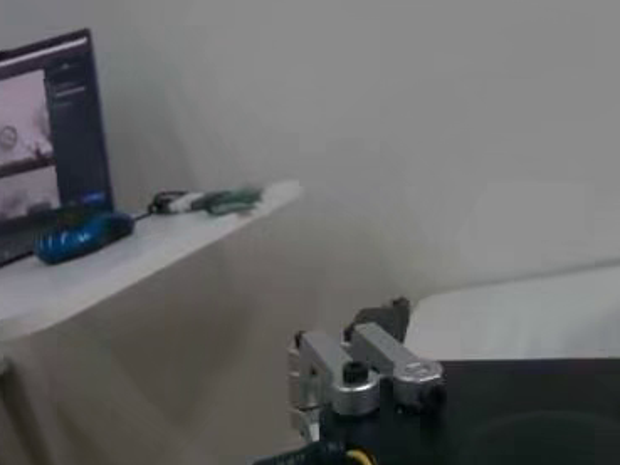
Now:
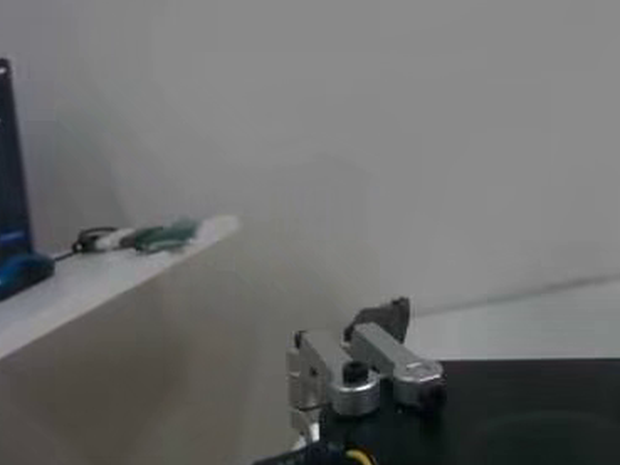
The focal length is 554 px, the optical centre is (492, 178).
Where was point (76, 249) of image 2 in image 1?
[152, 210]
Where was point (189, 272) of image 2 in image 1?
[254, 235]
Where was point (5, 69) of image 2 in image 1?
[87, 39]
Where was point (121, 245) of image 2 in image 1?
[192, 208]
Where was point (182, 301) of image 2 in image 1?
[246, 263]
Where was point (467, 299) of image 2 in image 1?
[521, 270]
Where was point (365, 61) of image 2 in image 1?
[423, 30]
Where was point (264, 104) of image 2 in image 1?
[324, 73]
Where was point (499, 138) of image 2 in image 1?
[557, 109]
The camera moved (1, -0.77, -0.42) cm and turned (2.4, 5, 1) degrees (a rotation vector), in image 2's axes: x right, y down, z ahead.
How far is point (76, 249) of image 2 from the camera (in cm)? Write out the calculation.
Match in image 1: (152, 210)
Lens distortion: small
With the camera's turn undone = (152, 210) rotated by (-2.4, -5, -1) degrees = (81, 243)
Parallax in y = 243 − 249 = -6 px, too small to triangulate
Depth ≈ 62.3 cm
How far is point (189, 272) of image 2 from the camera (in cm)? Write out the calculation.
Match in image 1: (254, 235)
Lens distortion: small
With the camera's turn undone = (254, 235) rotated by (-2.4, -5, -1) degrees = (194, 266)
Parallax in y = 266 − 272 = -6 px, too small to triangulate
Depth ≈ 78.2 cm
